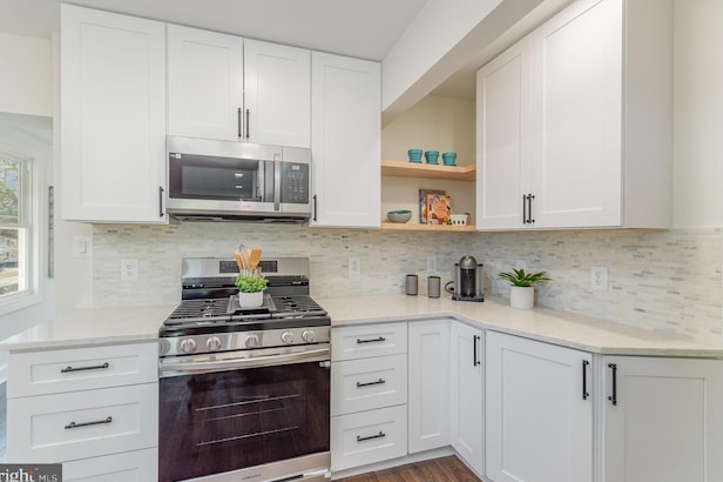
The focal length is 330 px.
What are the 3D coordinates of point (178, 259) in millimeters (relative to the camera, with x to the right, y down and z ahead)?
(-1147, 114, 2057)

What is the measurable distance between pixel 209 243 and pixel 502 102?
6.68 feet

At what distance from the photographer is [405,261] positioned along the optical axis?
8.50 feet

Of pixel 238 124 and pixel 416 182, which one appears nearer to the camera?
pixel 238 124

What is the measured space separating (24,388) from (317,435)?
1.26 metres

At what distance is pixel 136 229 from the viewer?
1993 mm

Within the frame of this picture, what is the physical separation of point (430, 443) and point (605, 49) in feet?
7.23

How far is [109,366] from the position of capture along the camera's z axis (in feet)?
4.71

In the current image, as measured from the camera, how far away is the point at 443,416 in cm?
199

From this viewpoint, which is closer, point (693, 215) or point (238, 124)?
point (693, 215)

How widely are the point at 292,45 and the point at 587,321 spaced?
228cm

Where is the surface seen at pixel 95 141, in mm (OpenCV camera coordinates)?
(-1372, -511, 1681)

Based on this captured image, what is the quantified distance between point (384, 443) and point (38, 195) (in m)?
4.27

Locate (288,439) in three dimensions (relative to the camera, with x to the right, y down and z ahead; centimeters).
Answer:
(-36, 97, 163)

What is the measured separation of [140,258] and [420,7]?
6.92 feet

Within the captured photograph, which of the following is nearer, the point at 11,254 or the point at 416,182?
the point at 416,182

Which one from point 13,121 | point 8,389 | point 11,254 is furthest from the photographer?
point 11,254

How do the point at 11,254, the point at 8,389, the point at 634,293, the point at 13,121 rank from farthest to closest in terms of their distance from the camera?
the point at 11,254 > the point at 13,121 > the point at 634,293 > the point at 8,389

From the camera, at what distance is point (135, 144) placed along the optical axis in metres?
1.73

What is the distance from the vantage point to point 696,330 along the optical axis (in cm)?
142

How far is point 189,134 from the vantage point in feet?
5.91

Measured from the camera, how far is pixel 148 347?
4.87 feet

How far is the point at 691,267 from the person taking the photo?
1449mm
